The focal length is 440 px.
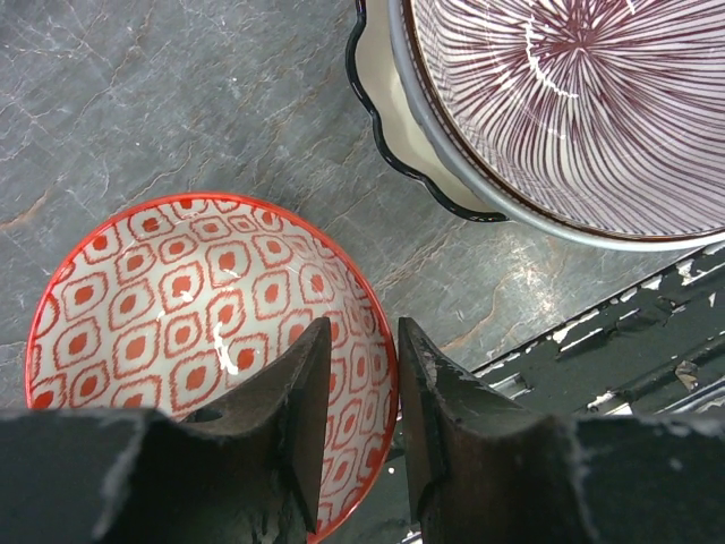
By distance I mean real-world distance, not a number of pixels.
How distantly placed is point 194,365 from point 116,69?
0.499 ft

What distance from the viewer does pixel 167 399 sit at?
0.171 meters

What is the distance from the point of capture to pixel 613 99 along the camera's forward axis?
13.1 centimetres

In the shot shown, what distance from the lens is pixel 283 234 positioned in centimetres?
14.8

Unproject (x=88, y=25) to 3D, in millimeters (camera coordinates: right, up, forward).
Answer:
(-138, 120, 214)

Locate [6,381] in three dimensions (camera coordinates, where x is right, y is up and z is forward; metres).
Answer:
(-0.191, -0.058, 0.230)

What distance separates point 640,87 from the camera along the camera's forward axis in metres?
0.130

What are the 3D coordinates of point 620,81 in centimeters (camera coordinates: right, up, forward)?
(7.5, 5.7, 13.1)

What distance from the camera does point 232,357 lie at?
18.3cm

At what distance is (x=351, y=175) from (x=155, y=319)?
108 millimetres

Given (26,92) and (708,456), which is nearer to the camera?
(708,456)

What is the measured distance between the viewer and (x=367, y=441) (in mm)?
140

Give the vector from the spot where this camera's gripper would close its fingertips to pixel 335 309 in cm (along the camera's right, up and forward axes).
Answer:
(-1.0, 0.5, 1.7)

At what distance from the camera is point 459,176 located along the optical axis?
0.103 metres

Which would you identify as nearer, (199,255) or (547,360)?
(199,255)

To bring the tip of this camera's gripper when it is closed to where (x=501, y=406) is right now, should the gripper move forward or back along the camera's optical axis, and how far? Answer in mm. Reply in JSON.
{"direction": "back", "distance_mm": 71}

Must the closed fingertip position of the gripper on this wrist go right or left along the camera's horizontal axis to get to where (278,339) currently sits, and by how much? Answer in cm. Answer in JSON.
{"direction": "left", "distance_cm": 3.5}

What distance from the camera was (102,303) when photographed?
5.94 inches

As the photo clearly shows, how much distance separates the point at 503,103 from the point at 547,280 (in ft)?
0.363

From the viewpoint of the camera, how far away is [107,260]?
141mm

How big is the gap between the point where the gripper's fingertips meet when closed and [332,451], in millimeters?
45

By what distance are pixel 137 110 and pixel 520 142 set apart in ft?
0.612

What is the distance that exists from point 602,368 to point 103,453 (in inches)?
8.93

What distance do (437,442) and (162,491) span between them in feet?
0.122

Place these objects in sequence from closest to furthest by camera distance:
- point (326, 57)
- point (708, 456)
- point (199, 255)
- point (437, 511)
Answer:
point (708, 456), point (437, 511), point (199, 255), point (326, 57)

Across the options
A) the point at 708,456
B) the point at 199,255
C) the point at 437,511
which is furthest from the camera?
the point at 199,255
